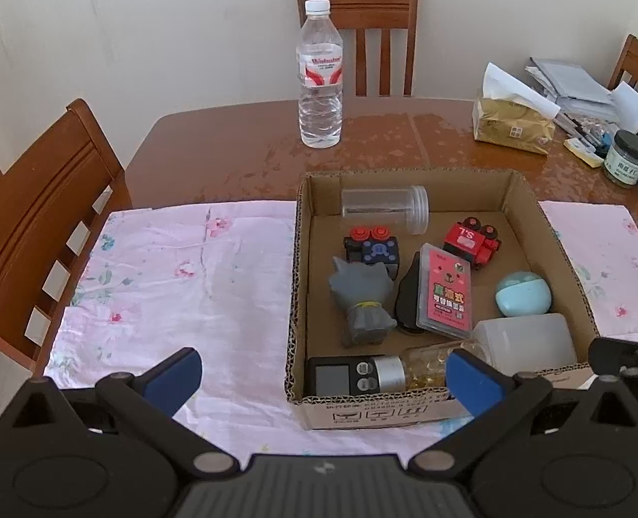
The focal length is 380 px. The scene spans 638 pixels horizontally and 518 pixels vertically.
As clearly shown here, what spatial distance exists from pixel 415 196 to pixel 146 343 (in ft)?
1.008

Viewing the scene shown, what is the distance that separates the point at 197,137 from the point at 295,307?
43.7 centimetres

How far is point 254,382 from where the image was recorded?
31.1 cm

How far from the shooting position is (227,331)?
0.345m

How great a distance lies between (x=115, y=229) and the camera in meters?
0.451

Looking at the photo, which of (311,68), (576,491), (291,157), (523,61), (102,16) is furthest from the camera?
(523,61)

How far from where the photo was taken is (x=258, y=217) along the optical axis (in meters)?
0.441

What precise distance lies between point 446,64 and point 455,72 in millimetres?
50

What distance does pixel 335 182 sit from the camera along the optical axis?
0.391m

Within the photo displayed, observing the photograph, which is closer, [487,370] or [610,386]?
[610,386]

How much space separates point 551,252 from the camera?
1.028ft

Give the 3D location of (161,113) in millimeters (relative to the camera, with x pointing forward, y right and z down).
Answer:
(1295, -612, -564)

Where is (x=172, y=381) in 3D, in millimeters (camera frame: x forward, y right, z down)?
(112, -48, 40)

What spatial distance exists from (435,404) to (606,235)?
14.65 inches

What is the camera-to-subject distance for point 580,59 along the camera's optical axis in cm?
105.8

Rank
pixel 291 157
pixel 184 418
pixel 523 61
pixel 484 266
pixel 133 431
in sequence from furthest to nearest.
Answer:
1. pixel 523 61
2. pixel 291 157
3. pixel 484 266
4. pixel 184 418
5. pixel 133 431

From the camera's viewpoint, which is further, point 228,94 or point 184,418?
point 228,94

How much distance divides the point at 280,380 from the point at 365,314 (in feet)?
0.319

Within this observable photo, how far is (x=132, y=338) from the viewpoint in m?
0.344

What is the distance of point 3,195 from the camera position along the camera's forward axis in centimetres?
36.8

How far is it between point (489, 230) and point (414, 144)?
235 mm

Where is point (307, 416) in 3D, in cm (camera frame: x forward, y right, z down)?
(24.7, -0.8, 11.0)
